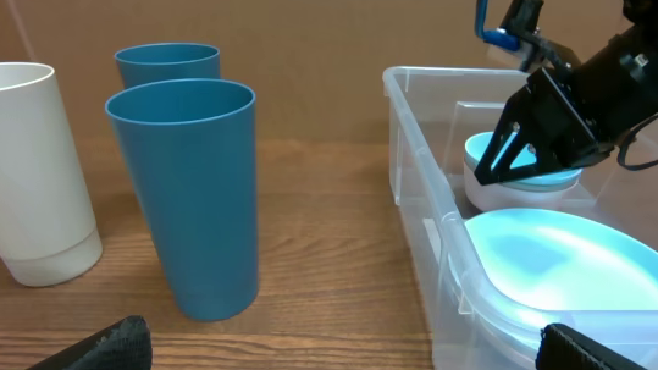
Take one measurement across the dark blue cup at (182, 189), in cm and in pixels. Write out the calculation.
Real size ≈ 17.3 cm
Opposite edges: (180, 79), (185, 313)
Size in the image = √((185 - 180)² + (313 - 79)²) = 234 px
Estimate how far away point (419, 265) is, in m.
0.339
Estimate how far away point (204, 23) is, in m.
0.526
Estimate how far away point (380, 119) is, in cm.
59.8
